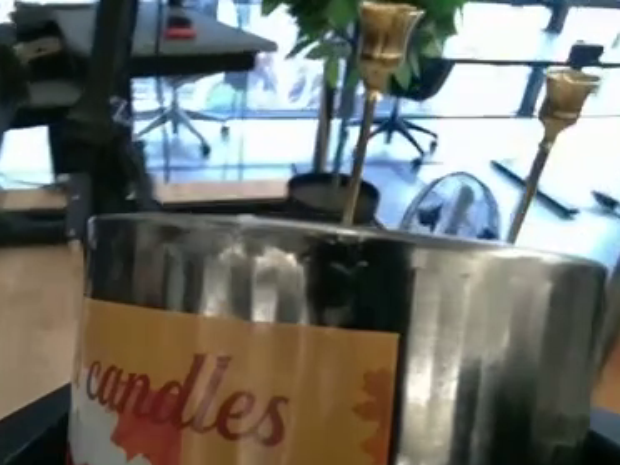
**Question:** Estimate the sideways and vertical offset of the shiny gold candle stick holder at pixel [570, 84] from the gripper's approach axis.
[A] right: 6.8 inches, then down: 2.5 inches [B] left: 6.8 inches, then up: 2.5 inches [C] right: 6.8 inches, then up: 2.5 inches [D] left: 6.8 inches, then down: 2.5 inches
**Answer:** C

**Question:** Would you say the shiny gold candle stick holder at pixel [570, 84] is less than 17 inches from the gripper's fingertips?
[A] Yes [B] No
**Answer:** A

